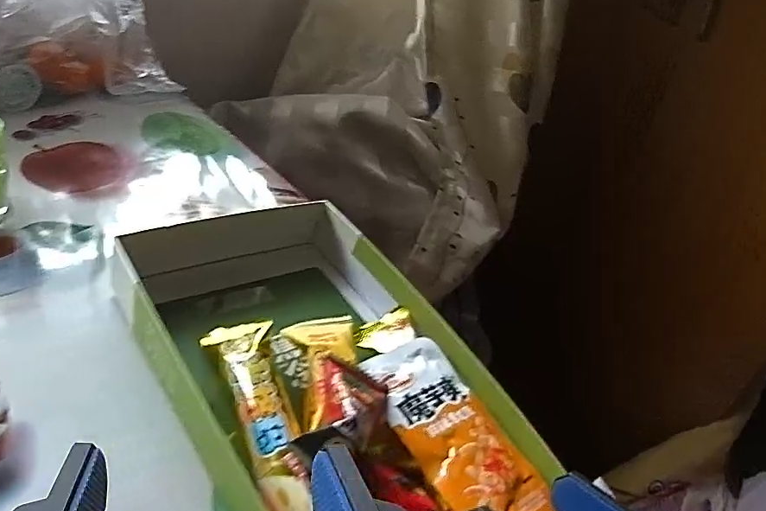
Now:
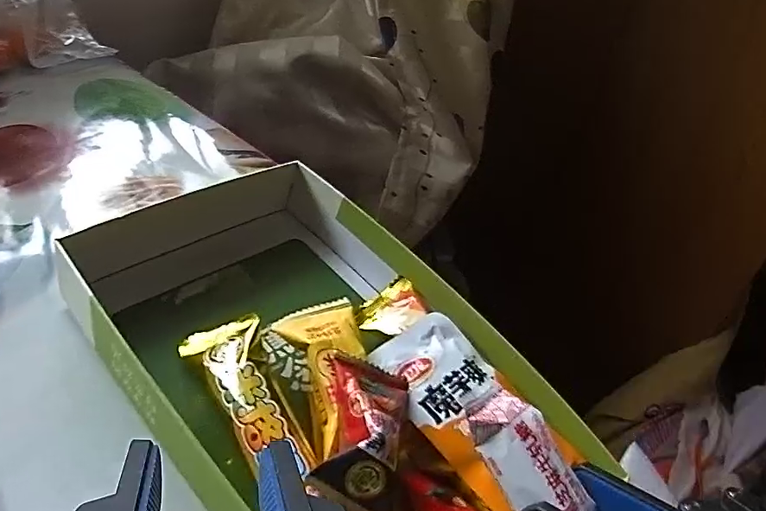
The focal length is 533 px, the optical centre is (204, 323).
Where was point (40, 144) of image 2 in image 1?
[106, 162]
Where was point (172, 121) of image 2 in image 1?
[227, 158]
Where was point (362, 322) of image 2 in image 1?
[360, 340]
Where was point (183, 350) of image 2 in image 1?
[204, 340]
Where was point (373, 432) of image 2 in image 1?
[348, 415]
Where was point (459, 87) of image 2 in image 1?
[496, 155]
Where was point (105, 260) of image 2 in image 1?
[154, 261]
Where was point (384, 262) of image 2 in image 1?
[388, 293]
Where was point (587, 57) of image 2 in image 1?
[624, 136]
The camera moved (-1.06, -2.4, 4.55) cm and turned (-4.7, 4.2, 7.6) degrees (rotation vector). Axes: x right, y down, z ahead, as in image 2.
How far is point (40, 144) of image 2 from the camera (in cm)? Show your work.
Same point in image 1: (106, 162)
Lens distortion: too large to triangulate
Depth by eye ≈ 34.7 cm
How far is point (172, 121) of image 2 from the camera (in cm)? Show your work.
Same point in image 1: (227, 158)
Lens distortion: too large to triangulate
Depth by eye ≈ 37.6 cm
